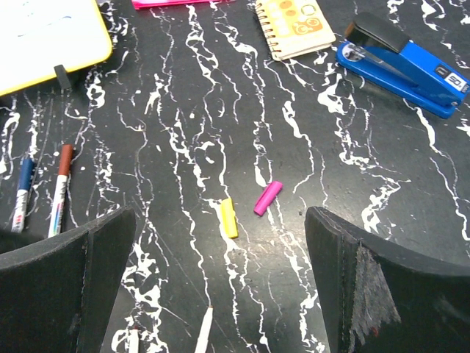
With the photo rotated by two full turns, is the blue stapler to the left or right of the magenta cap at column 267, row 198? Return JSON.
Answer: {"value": "right"}
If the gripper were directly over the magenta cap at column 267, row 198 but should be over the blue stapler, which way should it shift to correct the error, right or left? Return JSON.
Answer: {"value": "right"}
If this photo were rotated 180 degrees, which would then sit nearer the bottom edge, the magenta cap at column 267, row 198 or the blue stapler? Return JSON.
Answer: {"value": "the blue stapler"}
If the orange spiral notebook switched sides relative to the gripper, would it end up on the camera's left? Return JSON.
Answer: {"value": "yes"}
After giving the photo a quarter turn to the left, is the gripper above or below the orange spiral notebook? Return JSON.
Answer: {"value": "below"}
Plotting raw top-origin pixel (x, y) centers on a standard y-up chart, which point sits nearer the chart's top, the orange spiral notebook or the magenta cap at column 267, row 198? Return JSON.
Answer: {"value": "the magenta cap"}
